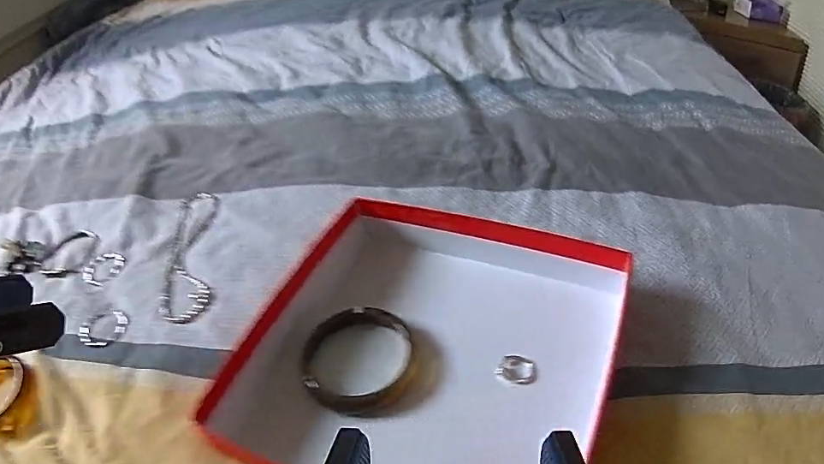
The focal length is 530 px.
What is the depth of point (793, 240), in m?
0.387
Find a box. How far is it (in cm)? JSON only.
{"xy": [483, 291], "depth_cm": 36.1}
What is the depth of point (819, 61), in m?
1.230
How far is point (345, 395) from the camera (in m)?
0.307
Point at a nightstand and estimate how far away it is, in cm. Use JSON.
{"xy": [763, 51], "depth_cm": 131.7}
